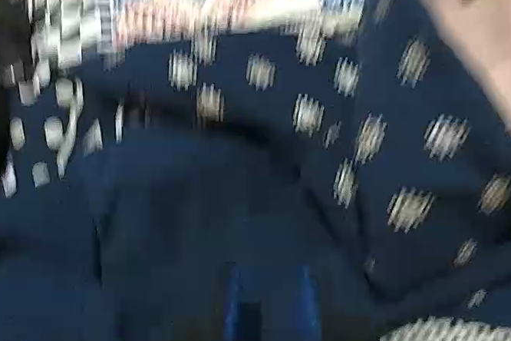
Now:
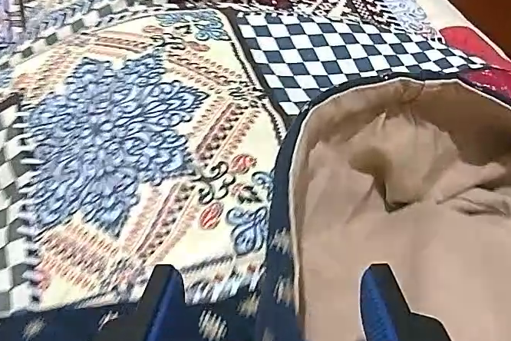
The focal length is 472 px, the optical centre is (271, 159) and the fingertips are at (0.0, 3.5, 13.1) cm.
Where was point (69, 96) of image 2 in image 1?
out of view
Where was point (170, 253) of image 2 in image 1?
[258, 8]
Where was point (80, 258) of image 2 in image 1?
[162, 15]
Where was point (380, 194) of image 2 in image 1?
out of view
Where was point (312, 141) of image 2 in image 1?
out of view
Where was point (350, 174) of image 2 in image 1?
out of view
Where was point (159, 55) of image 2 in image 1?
out of view
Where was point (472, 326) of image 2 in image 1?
out of view
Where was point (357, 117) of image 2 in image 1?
out of view
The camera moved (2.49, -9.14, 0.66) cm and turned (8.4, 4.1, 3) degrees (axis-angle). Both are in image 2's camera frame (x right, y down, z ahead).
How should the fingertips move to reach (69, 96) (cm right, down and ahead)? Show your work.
In image 1: out of view, so can't triangulate
Depth ≈ 30.4 cm
Right of the camera ≈ -14.0 cm
Down from the camera ≈ -4.4 cm
From the fingertips = (right, down, depth) − fingertips = (-14.0, -4.4, 30.4) − (0.0, 3.5, 13.1) = (-14.0, -7.9, 17.3) cm
Between the fingers? no
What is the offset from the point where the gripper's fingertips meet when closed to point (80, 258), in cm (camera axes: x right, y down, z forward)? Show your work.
In image 1: (162, 15)
Lens distortion: too large to triangulate
Depth ≈ 24.3 cm
Right of the camera ≈ -10.6 cm
Down from the camera ≈ 5.5 cm
From the fingertips = (right, down, depth) − fingertips = (-10.6, 5.5, 24.3) − (0.0, 3.5, 13.1) = (-10.6, 2.0, 11.2) cm
Between the fingers? no
